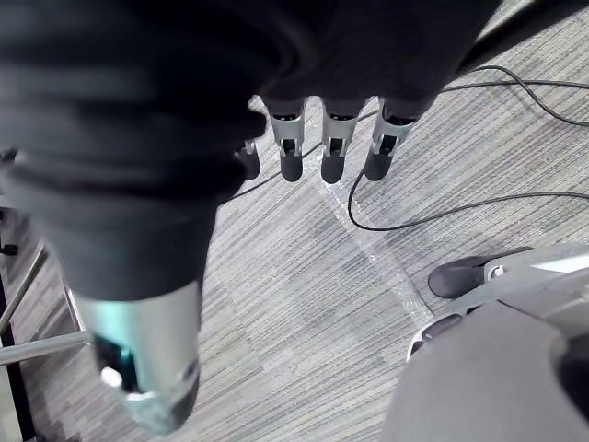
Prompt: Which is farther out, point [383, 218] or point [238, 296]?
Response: Comparing how far point [383, 218] and point [238, 296] are from the camera, the farther is point [238, 296].

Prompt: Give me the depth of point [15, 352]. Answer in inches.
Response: Looking through the camera, point [15, 352] is about 28.2 inches away.

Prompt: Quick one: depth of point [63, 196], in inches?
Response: Measured from the camera, point [63, 196] is 1.9 inches away.

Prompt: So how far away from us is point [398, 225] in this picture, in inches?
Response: Looking through the camera, point [398, 225] is about 22.2 inches away.

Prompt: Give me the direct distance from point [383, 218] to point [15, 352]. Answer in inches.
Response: Measured point to point, point [383, 218] and point [15, 352] are 39.0 inches apart.

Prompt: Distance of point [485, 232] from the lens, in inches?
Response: From the look of it, point [485, 232] is 19.9 inches from the camera.

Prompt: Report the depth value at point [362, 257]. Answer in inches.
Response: The distance between the lens and point [362, 257] is 23.3 inches.

